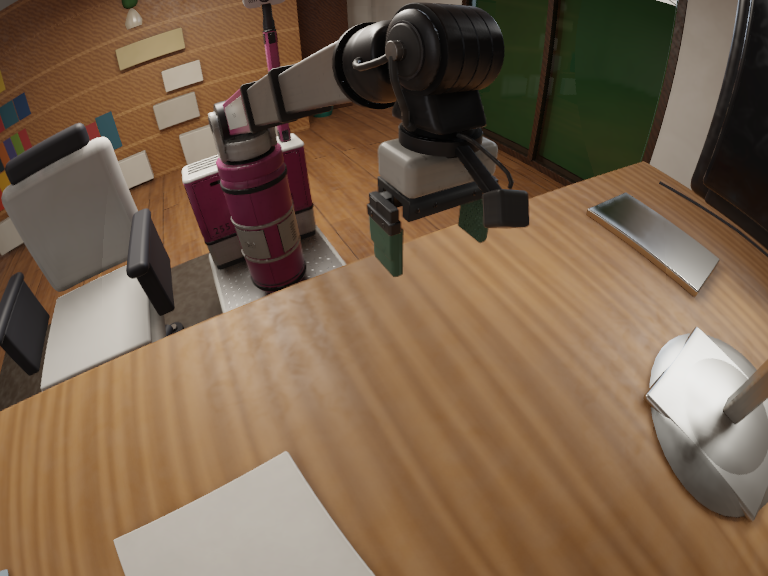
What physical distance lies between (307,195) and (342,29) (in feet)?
10.192

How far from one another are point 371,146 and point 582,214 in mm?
2467

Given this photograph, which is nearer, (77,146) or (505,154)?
(77,146)

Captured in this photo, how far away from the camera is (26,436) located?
39.2 cm

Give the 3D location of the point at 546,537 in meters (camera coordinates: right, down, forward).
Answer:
(0.199, 0.306, 0.335)

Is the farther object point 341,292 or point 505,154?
point 505,154

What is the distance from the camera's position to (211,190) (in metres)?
1.215

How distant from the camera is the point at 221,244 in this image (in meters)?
1.381

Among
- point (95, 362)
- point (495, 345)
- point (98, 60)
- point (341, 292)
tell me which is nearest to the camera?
point (495, 345)

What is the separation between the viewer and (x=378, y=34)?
234 millimetres

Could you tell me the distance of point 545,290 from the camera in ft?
2.093

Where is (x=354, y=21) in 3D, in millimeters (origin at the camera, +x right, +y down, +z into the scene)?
(-365, -3298, 3587)

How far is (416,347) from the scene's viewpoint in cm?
55.7

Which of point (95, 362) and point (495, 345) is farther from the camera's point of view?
point (95, 362)

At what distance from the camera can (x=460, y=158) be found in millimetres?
247

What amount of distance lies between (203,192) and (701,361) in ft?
5.067

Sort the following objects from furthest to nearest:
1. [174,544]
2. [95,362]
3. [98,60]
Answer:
[98,60] > [95,362] > [174,544]

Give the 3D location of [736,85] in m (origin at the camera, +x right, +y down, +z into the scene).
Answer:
(0.429, -0.246, 0.232)

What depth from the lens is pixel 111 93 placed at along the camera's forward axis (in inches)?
83.91

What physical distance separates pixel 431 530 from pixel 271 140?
108.3cm

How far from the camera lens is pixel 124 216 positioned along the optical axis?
41.00 inches

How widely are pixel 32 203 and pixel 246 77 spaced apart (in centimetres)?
253.9

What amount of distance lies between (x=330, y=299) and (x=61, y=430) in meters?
0.572
